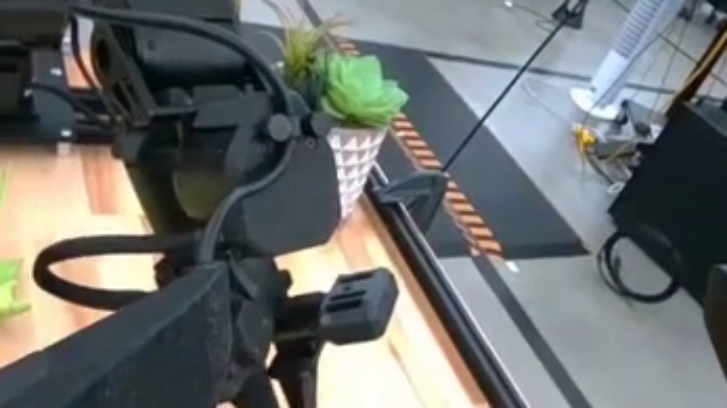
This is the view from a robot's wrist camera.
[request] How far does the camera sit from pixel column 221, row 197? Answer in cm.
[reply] approximately 33.4 cm
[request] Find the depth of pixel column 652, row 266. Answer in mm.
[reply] approximately 2468 mm
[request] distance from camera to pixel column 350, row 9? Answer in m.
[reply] approximately 3.492 m
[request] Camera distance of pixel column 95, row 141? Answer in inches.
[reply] approximately 27.0 in
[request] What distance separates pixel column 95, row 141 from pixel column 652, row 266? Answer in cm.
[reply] approximately 225.0 cm
